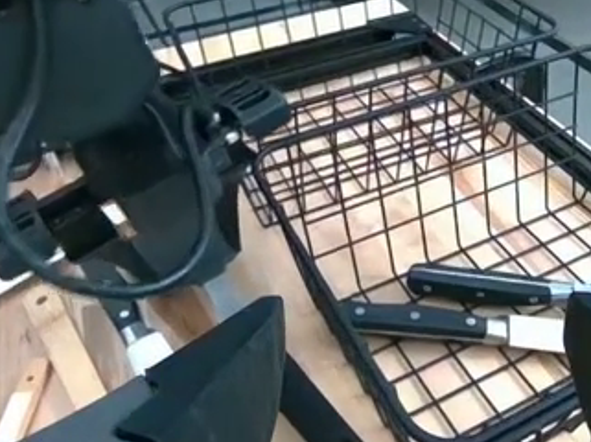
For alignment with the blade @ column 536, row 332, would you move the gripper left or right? Right
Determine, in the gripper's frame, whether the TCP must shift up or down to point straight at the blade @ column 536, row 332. Down
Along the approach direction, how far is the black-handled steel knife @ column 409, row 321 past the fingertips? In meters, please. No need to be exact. 0.24 meters
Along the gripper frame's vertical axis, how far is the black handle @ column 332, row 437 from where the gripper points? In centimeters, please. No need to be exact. 18 centimeters down
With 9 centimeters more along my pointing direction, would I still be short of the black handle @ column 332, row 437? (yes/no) Yes
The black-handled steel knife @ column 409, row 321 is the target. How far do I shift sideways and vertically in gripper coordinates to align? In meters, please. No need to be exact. 0.01 meters to the right, 0.15 meters down
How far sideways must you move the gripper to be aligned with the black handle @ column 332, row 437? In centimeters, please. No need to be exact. 4 centimeters to the left
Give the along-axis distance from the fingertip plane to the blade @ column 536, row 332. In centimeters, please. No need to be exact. 24 centimeters
